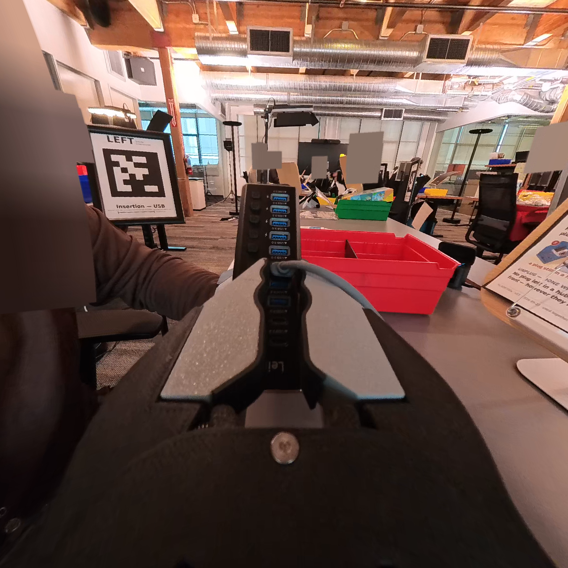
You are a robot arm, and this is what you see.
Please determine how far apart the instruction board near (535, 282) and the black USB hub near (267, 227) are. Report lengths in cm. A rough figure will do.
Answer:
approximately 32 cm
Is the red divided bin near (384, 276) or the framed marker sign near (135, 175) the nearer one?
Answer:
the red divided bin
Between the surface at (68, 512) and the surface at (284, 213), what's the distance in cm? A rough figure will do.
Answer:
approximately 18 cm
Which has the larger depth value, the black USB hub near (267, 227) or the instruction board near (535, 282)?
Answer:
the instruction board
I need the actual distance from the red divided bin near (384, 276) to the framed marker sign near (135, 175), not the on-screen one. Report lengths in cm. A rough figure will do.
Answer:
approximately 81 cm
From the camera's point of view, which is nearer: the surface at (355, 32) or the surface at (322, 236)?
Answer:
the surface at (322, 236)
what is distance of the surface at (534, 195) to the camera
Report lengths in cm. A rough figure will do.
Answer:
approximately 230 cm
